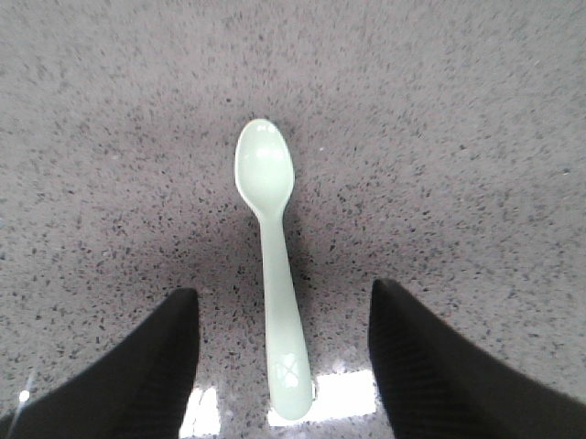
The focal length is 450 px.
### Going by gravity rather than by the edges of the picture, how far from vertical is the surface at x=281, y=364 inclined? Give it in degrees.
~77 deg

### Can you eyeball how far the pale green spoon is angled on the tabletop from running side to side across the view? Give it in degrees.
~85 deg

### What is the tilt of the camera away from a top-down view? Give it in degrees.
~9 deg

